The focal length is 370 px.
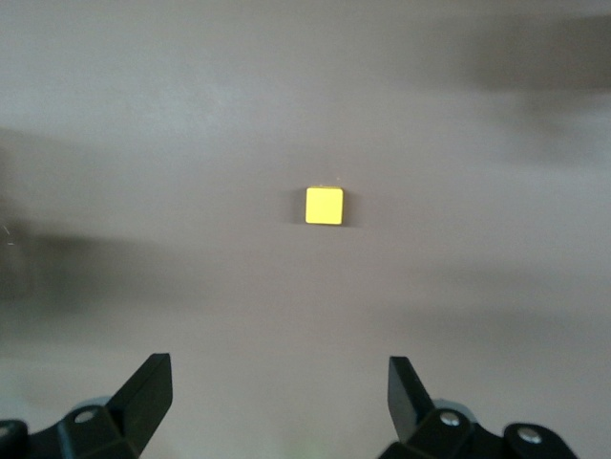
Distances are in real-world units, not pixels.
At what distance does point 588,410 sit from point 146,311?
0.75 metres

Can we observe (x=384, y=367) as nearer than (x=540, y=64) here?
No

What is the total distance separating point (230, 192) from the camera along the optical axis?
58.3cm

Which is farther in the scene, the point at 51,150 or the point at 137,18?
the point at 51,150

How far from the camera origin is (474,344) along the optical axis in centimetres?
58.8

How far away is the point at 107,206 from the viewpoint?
607 mm

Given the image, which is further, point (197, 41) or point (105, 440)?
point (197, 41)

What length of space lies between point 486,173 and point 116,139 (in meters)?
0.57

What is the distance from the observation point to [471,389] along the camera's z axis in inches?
23.72

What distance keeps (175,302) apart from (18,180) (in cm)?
33.3

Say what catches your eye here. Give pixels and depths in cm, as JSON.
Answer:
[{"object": "block", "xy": [324, 205], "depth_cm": 53.0}]

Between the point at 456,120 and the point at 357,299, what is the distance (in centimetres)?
30.8

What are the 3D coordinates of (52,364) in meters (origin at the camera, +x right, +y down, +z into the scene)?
(-0.471, 0.246, 0.673)

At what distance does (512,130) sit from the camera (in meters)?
0.53

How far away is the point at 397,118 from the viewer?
1.769ft

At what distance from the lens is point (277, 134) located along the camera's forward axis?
0.56m

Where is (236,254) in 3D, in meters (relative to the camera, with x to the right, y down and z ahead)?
(-0.116, 0.039, 0.601)

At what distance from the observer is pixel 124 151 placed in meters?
0.59
